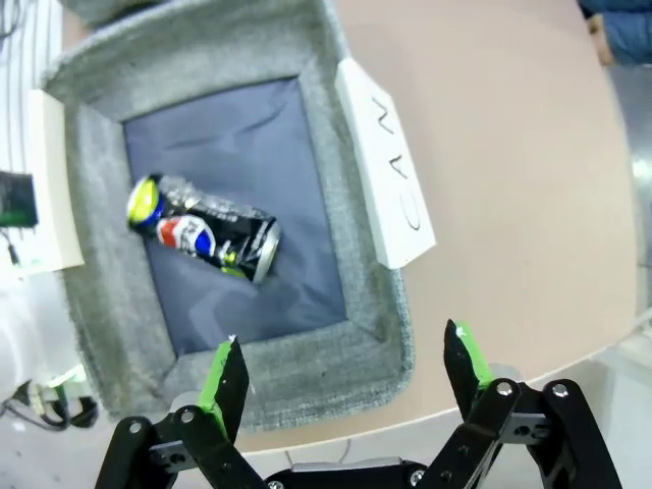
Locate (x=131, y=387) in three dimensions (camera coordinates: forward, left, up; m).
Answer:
(0.258, 0.157, -0.110)

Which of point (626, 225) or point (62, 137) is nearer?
point (62, 137)

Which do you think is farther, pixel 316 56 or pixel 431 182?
pixel 431 182

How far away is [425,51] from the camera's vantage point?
304 millimetres

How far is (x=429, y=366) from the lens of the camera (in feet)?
1.092

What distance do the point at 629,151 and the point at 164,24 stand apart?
0.502 m

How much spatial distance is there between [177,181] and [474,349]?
23.9cm

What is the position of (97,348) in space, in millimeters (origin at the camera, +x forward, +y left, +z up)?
(230, 168, -71)

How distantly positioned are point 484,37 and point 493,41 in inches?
0.43

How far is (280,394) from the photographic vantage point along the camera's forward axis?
255 millimetres

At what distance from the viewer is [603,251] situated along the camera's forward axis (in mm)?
340

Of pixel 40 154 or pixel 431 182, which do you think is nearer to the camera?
pixel 40 154

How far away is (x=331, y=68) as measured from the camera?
0.780 feet

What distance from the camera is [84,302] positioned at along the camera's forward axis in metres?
0.227

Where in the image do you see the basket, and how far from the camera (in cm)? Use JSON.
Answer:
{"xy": [101, 264], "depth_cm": 26.3}

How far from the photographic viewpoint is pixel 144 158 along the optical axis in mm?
290

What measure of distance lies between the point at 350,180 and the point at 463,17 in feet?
0.713

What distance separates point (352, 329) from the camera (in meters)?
0.303
